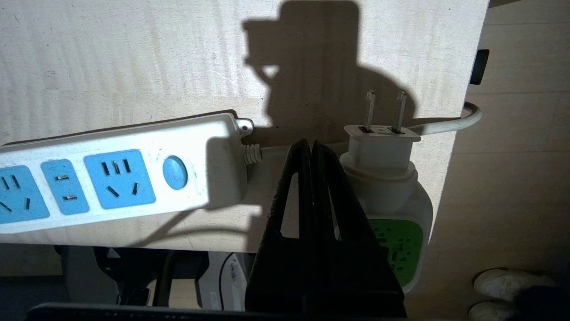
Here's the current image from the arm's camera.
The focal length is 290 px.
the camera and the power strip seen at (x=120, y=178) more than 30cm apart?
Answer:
No.
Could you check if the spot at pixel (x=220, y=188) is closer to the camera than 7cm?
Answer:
No.
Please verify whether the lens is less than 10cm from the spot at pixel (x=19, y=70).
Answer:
No.
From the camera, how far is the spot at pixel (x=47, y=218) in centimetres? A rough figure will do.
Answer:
18cm.
